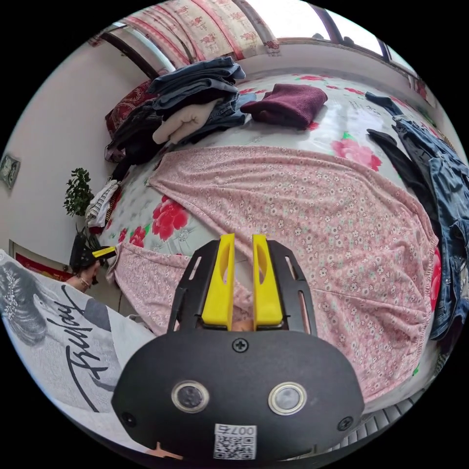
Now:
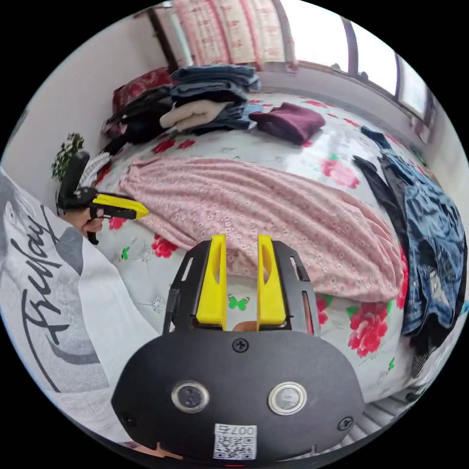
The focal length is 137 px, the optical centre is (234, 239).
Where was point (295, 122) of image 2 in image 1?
[293, 104]
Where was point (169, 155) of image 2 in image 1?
[170, 171]
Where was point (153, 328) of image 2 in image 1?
hidden
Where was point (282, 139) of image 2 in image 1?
[283, 127]
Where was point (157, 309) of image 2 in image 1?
hidden
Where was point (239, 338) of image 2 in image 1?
on the gripper
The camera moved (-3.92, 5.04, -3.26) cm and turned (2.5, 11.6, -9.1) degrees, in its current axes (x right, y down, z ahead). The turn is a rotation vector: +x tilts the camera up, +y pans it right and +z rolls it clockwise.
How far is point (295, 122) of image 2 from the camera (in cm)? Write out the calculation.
In image 1: (293, 104)
Lens distortion: too large to triangulate
Estimated depth ≈ 35.9 cm
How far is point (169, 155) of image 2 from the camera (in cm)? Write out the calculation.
In image 1: (170, 171)
Lens distortion: too large to triangulate
Estimated depth ≈ 47.8 cm
